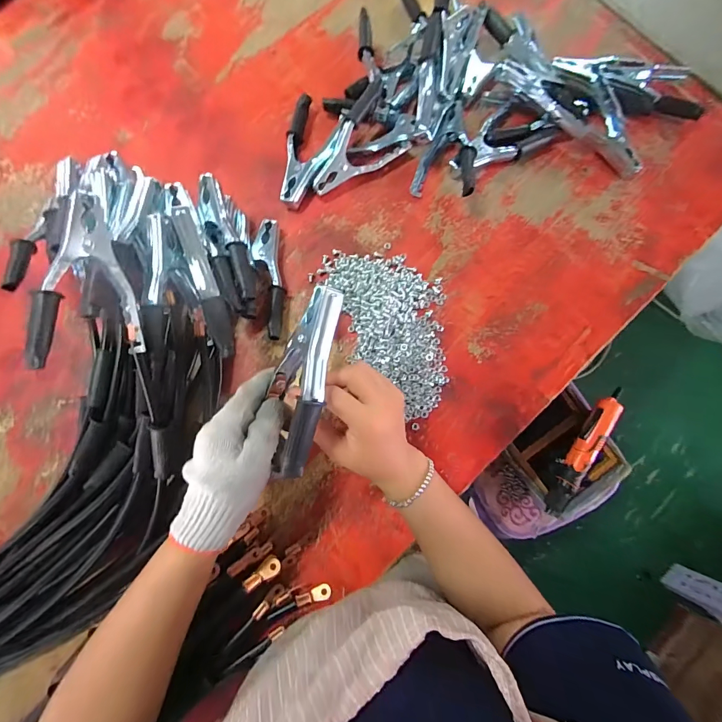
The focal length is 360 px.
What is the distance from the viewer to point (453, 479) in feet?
1.35

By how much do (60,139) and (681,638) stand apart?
1.75m

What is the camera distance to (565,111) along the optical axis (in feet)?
1.53

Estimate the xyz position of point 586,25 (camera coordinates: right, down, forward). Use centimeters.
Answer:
(33.7, -50.2, 54.3)

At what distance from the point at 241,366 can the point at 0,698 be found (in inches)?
16.93

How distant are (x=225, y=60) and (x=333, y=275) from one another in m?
0.36

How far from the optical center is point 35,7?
51.9cm

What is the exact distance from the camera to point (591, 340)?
447 millimetres

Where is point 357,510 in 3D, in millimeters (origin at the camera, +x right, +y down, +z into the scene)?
(-4, 167, 408)

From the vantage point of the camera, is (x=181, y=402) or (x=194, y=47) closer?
(x=181, y=402)

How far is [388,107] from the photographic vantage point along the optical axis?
0.46 m

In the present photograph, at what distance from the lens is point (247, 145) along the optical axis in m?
0.49

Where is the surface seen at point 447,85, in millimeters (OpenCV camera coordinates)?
(110, -352, 464)

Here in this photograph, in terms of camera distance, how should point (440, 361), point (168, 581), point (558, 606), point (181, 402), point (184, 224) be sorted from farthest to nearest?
point (558, 606) → point (440, 361) → point (181, 402) → point (184, 224) → point (168, 581)

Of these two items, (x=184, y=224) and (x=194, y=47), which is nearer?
(x=184, y=224)

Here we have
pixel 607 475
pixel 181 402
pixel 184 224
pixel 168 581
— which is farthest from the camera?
pixel 607 475

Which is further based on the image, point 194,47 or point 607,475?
point 607,475

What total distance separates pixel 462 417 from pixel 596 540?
3.905 feet

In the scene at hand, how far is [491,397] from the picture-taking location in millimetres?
430

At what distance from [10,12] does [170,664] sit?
846mm

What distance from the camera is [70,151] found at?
0.48 metres

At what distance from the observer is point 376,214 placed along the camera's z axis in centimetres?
47.0

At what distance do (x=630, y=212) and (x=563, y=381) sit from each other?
25.4 cm
